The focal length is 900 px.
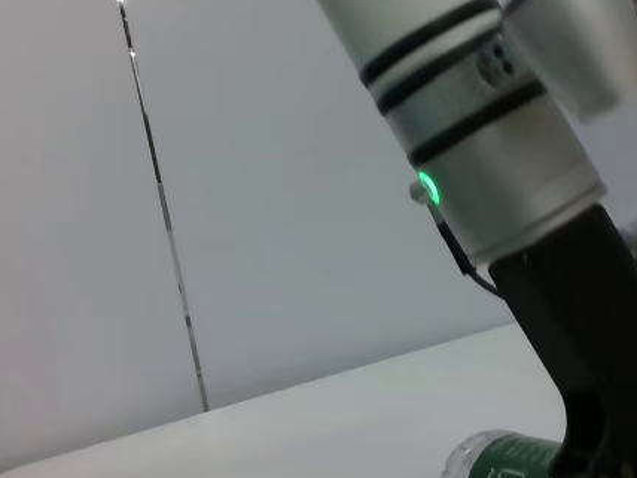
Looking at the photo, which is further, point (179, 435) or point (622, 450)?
point (179, 435)

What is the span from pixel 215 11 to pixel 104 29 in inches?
3.94

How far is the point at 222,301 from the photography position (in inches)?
34.30

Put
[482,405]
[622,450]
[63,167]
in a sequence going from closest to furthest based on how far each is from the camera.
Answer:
1. [622,450]
2. [482,405]
3. [63,167]

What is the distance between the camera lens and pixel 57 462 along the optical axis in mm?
793

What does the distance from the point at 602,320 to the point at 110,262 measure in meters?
0.594

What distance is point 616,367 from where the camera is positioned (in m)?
0.326

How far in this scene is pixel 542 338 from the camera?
34.1cm

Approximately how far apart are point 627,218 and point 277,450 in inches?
15.98

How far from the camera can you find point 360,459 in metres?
0.636

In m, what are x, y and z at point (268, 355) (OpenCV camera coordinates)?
(-0.048, 0.112, 0.884)

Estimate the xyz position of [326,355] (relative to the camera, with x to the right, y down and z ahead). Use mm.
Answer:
(8, 114, 895)

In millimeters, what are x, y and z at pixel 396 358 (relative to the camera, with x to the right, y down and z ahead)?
(77, 117, 888)

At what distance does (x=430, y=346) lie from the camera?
91.5cm

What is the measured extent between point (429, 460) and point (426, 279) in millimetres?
328

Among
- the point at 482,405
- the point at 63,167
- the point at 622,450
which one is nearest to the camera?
the point at 622,450

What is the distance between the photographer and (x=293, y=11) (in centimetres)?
86.1

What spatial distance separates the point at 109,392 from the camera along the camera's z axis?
84.5cm

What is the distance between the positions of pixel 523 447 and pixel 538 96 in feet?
0.584

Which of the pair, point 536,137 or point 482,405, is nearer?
point 536,137

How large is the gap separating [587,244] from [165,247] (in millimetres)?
580

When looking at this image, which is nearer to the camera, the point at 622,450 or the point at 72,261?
the point at 622,450

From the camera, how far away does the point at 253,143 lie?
86.4 centimetres
